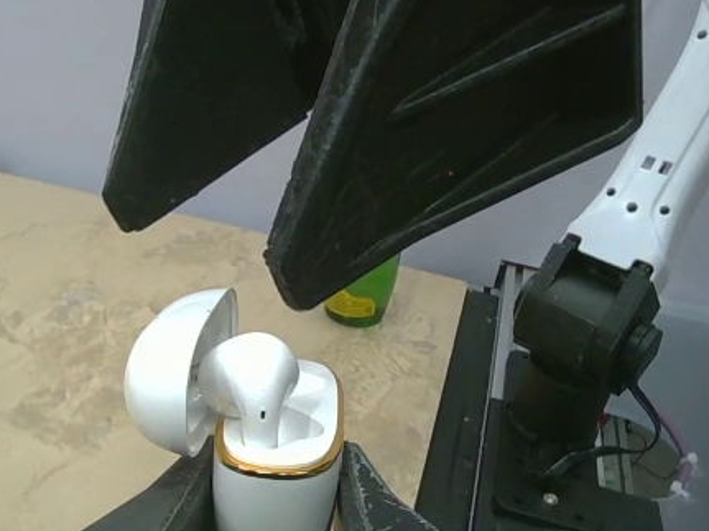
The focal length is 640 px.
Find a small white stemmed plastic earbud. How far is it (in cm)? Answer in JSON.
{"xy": [247, 377], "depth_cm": 10.6}
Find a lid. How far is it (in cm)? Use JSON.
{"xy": [166, 406], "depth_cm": 10.2}
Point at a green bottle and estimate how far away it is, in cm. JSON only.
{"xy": [361, 304], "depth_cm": 58.6}
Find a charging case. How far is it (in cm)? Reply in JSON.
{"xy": [273, 494], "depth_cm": 10.5}
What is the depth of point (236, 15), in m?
0.169
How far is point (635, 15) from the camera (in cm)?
11.2
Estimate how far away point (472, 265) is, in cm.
75.2
